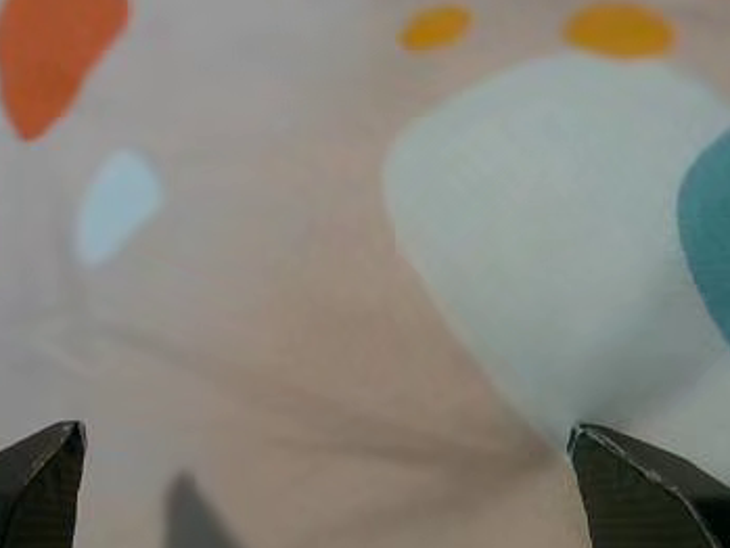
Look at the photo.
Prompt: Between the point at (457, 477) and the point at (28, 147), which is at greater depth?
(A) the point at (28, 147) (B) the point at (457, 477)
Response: A

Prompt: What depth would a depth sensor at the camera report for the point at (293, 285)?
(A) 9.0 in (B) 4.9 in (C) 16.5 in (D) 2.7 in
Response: B

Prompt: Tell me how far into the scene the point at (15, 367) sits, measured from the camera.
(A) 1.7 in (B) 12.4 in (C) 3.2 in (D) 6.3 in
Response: D

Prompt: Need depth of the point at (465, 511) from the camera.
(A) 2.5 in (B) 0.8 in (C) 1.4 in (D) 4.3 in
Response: D

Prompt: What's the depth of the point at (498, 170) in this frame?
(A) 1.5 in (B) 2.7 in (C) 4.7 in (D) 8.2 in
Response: C

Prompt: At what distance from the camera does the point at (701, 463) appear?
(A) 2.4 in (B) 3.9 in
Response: B

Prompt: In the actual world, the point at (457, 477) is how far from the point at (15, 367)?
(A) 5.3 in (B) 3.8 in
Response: B

